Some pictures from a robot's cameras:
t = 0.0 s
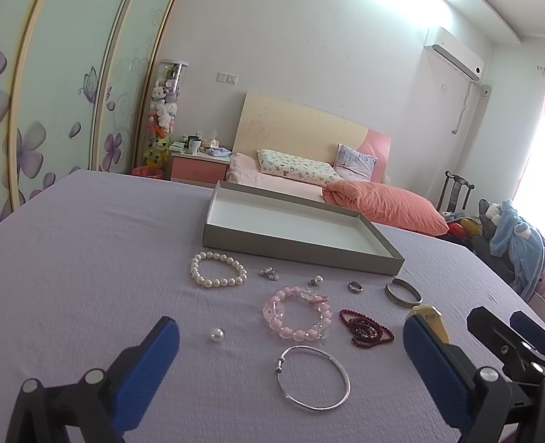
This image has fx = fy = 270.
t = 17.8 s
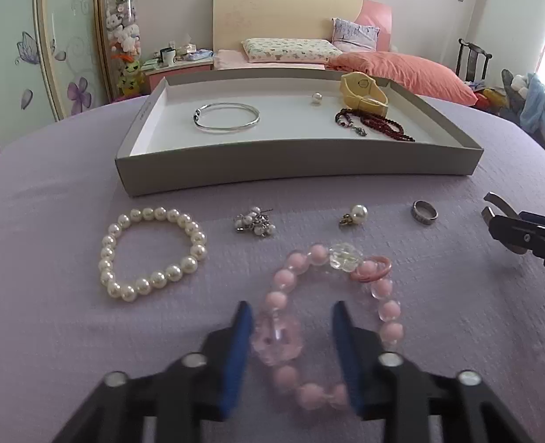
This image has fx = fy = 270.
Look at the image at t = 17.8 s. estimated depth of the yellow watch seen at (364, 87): 32 centimeters.
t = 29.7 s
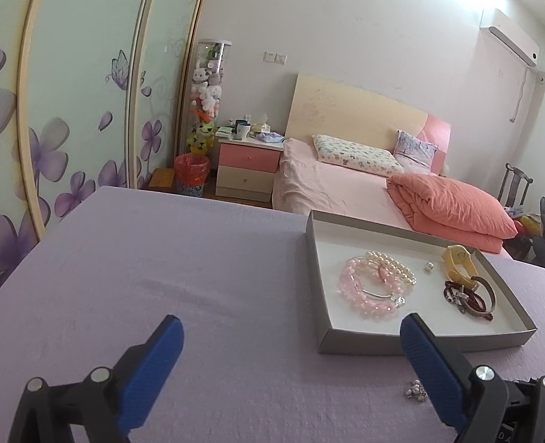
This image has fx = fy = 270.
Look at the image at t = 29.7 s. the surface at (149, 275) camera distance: 26 centimeters.
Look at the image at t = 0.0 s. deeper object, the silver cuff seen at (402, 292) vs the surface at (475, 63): The surface at (475, 63).
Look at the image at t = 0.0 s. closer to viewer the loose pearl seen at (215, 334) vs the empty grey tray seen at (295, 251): The loose pearl.
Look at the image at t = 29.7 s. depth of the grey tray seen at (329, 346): 20 centimeters.
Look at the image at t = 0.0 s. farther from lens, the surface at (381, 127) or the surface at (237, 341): The surface at (381, 127).
